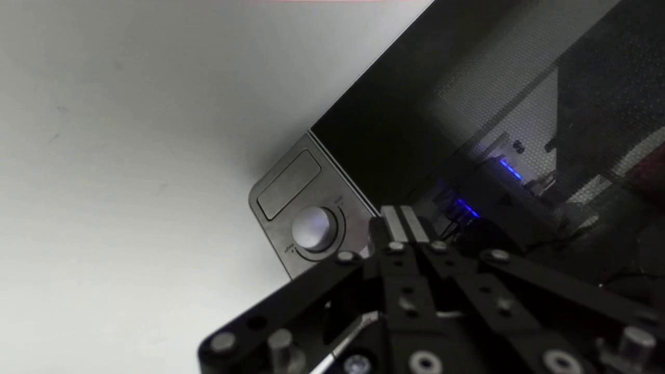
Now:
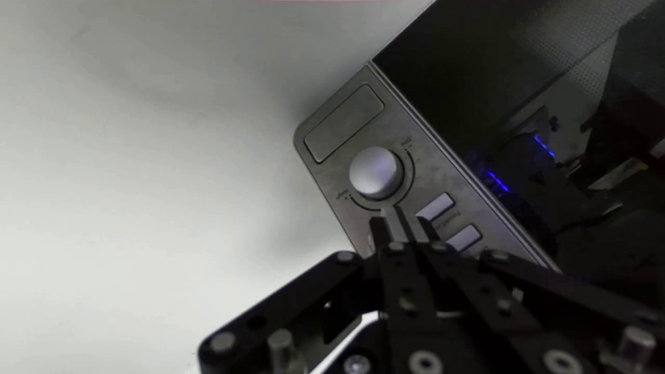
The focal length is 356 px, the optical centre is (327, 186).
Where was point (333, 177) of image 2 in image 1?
[281, 232]
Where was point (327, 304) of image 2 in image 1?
on the gripper
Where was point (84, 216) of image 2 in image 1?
[62, 282]
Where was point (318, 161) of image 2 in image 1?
[269, 218]
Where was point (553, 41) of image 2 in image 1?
[446, 114]
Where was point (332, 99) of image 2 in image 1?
[279, 163]
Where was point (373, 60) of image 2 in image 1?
[311, 129]
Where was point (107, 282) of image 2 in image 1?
[86, 340]
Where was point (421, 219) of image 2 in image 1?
on the gripper
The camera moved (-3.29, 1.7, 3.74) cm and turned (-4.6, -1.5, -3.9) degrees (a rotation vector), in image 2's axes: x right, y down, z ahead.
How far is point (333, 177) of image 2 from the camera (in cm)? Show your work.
In image 1: (281, 232)
Lens distortion: small
With the camera's turn undone = (281, 232) rotated by (4.6, 1.5, 3.9) degrees = (289, 200)
Parallax in x = 289 − 333 = -44 px
Pixels from centre = 289 − 327 = -38 px
Depth = (focal length × move right − pixels from centre × move ahead) ÷ parallax = (356 × (-3.29) − (-38) × 3.74) ÷ (-44) = (-1171.24 − (-142.12)) ÷ (-44) = -1029.12 ÷ (-44) = 23.4 cm
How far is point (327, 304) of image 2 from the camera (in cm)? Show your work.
In image 1: it moves with the camera, so can't triangulate
Depth ≈ 10.5 cm
